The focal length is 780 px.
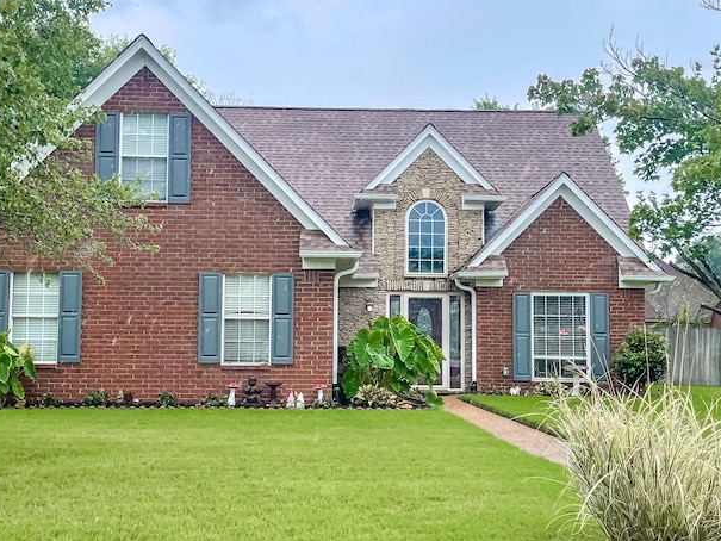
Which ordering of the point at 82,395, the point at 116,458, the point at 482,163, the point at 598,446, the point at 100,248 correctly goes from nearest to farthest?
the point at 598,446, the point at 116,458, the point at 100,248, the point at 82,395, the point at 482,163

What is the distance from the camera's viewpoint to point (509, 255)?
55.1ft

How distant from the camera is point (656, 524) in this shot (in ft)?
13.5

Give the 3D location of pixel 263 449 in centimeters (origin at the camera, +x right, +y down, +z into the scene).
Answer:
(-111, 205, 885)

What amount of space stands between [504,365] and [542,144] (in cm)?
672

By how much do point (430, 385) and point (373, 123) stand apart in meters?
7.68

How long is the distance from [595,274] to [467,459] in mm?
9506

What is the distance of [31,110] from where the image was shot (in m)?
7.38

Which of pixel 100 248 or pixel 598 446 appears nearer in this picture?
pixel 598 446

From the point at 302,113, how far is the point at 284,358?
9.07 m

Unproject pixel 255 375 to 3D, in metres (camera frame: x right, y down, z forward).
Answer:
(-1.92, 1.93, 14.21)

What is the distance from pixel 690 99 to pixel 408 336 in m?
6.25

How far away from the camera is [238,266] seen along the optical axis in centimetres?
1418

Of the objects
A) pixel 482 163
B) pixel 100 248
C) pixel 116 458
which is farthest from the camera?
pixel 482 163

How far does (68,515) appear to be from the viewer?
5617 millimetres

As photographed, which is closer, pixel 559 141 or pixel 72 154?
pixel 72 154

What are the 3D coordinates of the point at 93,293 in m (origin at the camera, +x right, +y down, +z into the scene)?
(-4.82, 0.43, 14.03)

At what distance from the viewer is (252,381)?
14.1 metres

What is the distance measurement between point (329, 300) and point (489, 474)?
7344mm

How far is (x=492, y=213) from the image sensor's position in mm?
18413

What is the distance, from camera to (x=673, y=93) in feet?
42.6

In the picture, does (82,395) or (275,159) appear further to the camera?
(275,159)

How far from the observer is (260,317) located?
14297 millimetres
